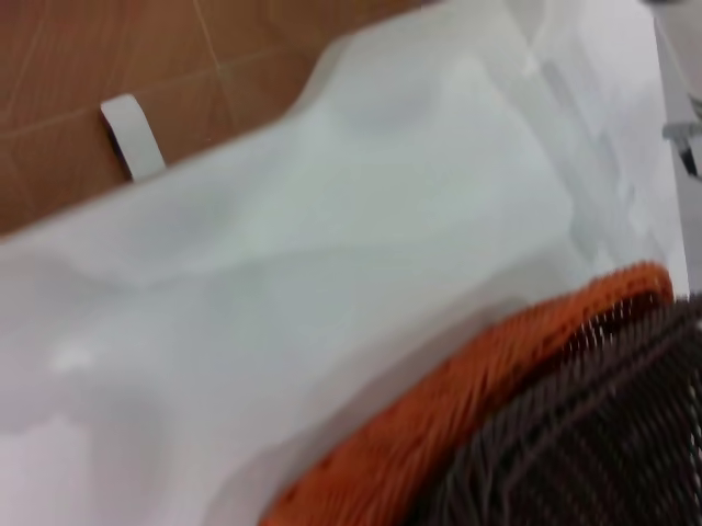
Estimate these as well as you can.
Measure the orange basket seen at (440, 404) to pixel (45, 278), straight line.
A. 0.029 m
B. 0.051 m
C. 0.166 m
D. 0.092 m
C
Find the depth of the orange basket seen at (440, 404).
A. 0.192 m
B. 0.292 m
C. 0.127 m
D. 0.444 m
B
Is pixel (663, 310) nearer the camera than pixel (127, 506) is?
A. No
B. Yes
A
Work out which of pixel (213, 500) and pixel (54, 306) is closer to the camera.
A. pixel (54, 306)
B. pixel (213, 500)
A
